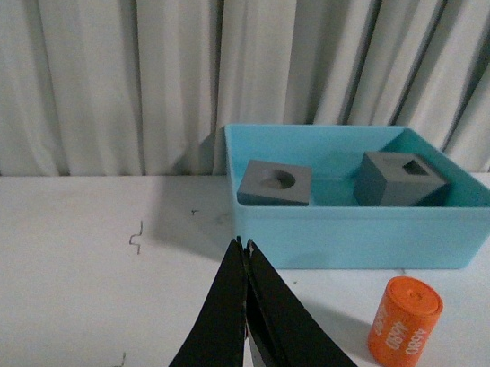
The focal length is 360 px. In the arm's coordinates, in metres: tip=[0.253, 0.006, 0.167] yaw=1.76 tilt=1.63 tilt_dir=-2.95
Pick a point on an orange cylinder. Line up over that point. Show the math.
Orange cylinder: pixel (405, 324)
Where the gripper would land: below the picture
Error right in the picture ≈ 0.176 m
Error up in the picture ≈ 0.134 m
Picture right, in the arm's axes = (cos(yaw), sin(yaw)) = (cos(1.76), sin(1.76)) = (-0.188, 0.982)
Picture up, in the arm's axes = (-sin(yaw), cos(yaw)) = (-0.982, -0.188)
Move = error right · picture right + error up · picture up = 0.176 · (-0.188, 0.982) + 0.134 · (-0.982, -0.188) = (-0.165, 0.148) m
Target = tip + move = (0.253, 0.006) + (-0.165, 0.148) = (0.088, 0.154) m
Distance to move = √((-0.165)² + 0.148²) = 0.222 m
Lined up before moving (within 0.02 m)? 0.222 ≥ 0.02, so no
